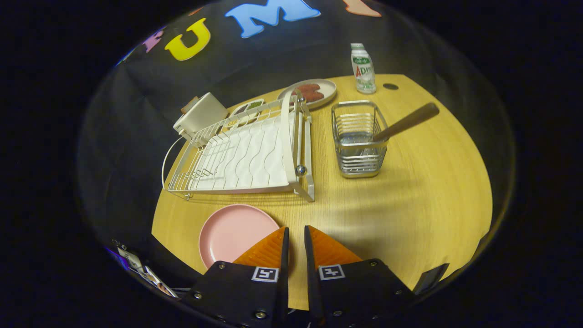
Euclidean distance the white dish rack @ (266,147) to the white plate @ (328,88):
31.6 cm
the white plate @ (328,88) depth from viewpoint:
41.9 cm
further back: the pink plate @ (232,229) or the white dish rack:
the white dish rack
